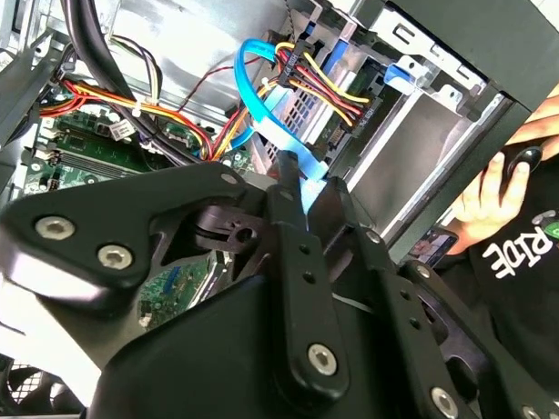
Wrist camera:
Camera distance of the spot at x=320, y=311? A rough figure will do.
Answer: Roughly 75 millimetres from the viewpoint.
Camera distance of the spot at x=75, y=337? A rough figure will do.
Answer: Roughly 63 millimetres from the viewpoint.
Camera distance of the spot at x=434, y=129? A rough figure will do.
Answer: Roughly 256 millimetres from the viewpoint.
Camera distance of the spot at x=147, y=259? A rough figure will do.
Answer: Roughly 71 millimetres from the viewpoint.
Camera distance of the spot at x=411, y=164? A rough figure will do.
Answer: Roughly 269 millimetres from the viewpoint.
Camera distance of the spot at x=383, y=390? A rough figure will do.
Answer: Roughly 73 millimetres from the viewpoint.
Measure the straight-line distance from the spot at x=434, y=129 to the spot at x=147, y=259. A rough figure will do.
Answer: The distance is about 240 millimetres.
